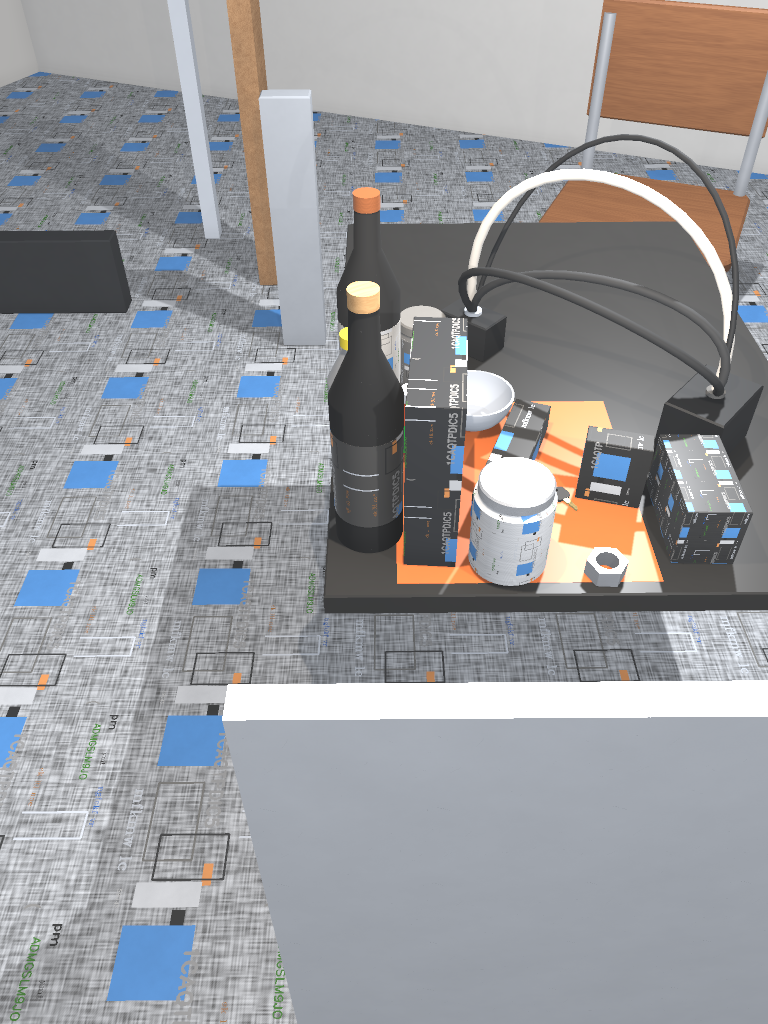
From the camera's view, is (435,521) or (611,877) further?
(435,521)

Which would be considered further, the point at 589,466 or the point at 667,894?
the point at 589,466

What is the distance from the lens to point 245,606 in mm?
1692

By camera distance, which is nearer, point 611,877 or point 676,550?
point 611,877

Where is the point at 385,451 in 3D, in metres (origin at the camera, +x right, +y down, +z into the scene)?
(0.002, -0.060, 0.835)

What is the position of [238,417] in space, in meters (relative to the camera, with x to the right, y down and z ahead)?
(-0.376, -0.244, 2.161)

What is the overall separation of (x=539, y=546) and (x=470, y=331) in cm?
44.7

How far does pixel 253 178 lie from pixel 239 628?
1.445 meters

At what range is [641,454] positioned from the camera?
92.5cm

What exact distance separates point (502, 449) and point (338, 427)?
0.844 feet

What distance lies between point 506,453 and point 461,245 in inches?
24.96

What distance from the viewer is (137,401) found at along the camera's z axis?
2216mm

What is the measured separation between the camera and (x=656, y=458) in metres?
0.968

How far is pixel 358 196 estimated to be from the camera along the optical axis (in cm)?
89.9

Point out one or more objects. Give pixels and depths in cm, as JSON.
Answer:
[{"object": "jar", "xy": [512, 520], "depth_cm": 82.1}]

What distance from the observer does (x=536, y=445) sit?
3.348 feet

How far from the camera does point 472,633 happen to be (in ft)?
5.370

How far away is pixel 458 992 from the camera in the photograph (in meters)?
0.643
